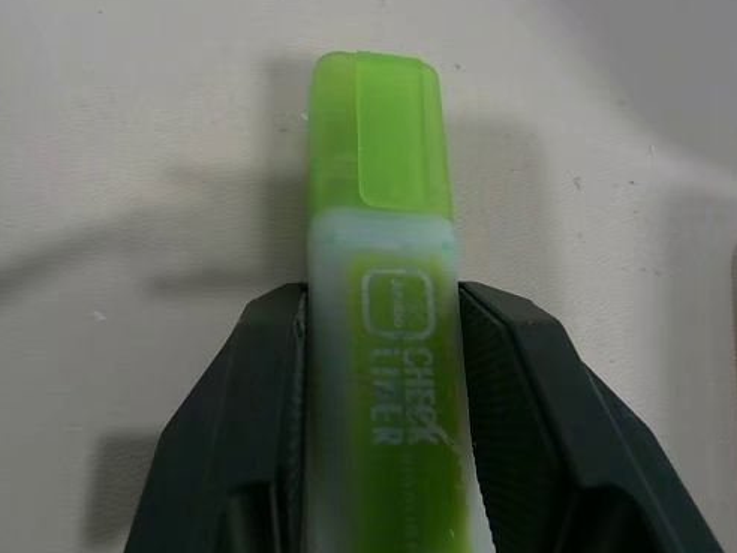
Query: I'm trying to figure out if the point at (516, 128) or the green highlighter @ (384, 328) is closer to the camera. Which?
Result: The green highlighter @ (384, 328).
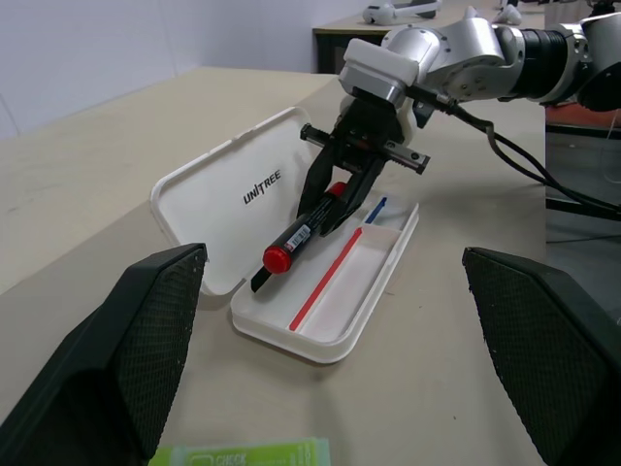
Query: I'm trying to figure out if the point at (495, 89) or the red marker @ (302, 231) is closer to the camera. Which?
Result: The red marker @ (302, 231).
